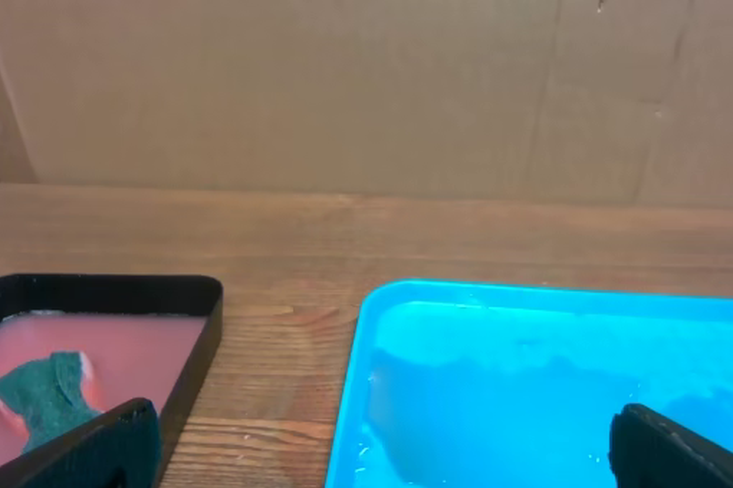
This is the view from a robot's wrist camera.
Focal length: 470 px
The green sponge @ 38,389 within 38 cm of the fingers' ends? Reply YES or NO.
YES.
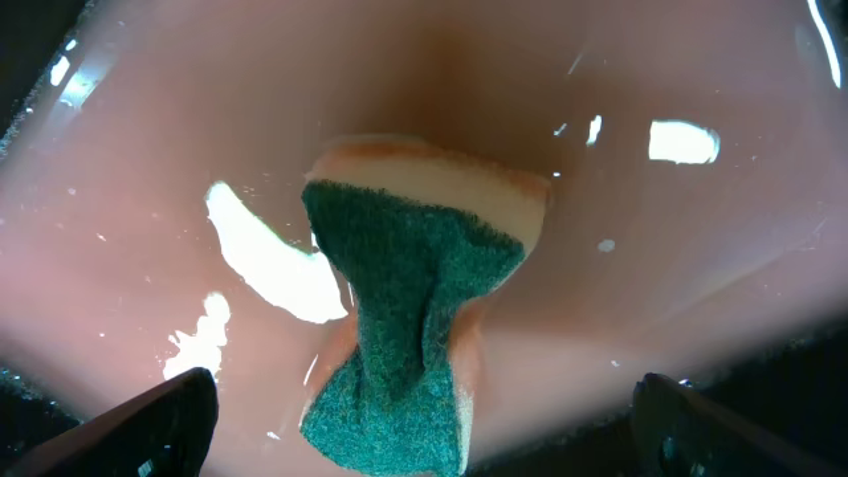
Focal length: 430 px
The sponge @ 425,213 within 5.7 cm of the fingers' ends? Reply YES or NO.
YES.
